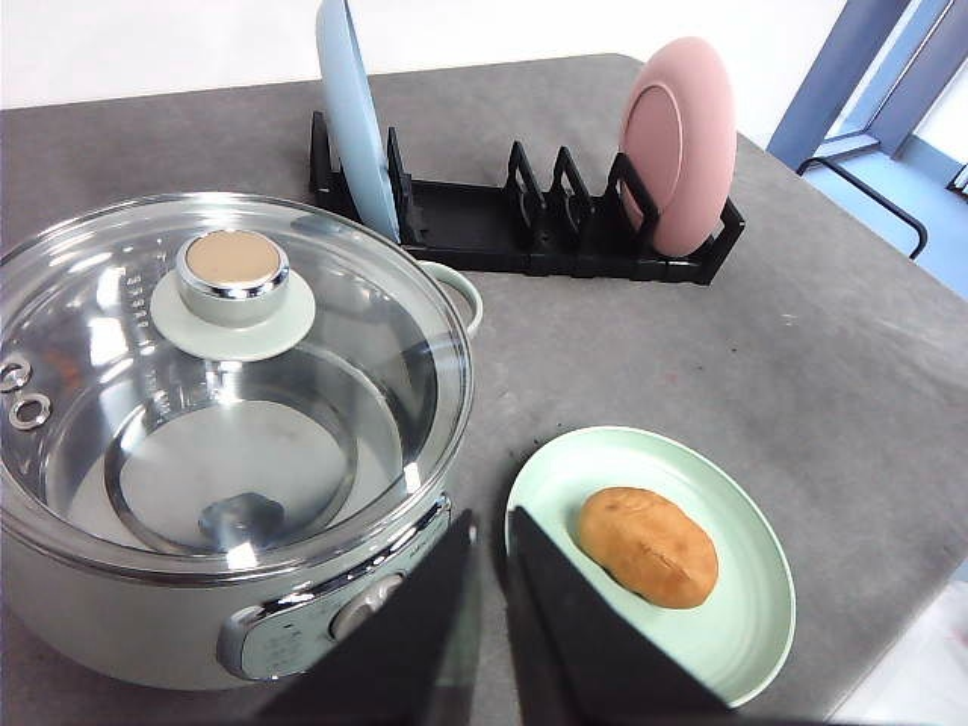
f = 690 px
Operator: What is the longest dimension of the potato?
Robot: ~93mm
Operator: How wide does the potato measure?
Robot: ~63mm
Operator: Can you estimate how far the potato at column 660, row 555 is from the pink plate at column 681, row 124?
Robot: ~373mm
